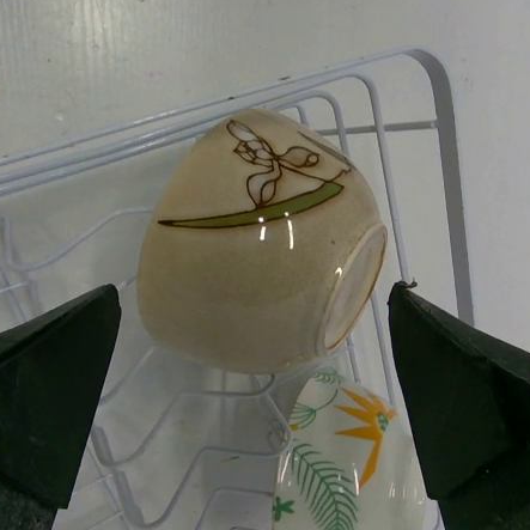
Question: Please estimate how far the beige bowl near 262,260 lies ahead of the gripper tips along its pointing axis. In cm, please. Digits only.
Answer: 1.5

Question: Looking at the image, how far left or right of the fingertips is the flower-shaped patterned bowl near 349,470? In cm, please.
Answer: right 4.5

